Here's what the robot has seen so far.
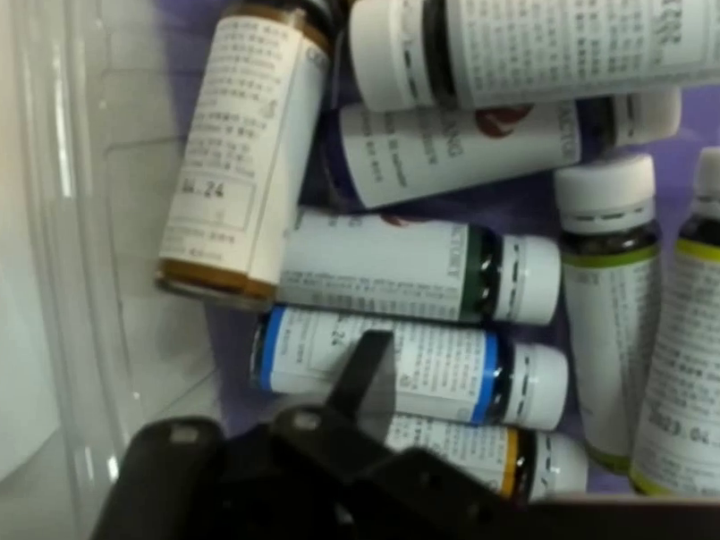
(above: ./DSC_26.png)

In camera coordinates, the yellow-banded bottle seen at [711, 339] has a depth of 12.7 cm.
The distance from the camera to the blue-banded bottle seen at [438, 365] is 15.1 cm.
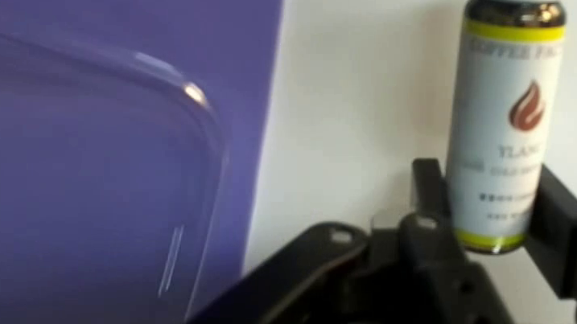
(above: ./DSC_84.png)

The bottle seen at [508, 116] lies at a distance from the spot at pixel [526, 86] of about 0.8 cm.
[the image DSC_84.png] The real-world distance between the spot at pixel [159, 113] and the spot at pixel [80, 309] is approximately 8.0 cm.
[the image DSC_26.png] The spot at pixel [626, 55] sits 11.2 cm from the camera.
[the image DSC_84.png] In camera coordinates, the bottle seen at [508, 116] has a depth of 13.4 cm.
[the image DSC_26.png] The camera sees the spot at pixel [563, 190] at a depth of 14.2 cm.
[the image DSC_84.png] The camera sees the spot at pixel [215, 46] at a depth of 18.7 cm.
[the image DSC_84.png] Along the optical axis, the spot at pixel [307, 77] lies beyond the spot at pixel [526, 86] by 5.3 cm.
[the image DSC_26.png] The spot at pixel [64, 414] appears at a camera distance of 20.5 cm.
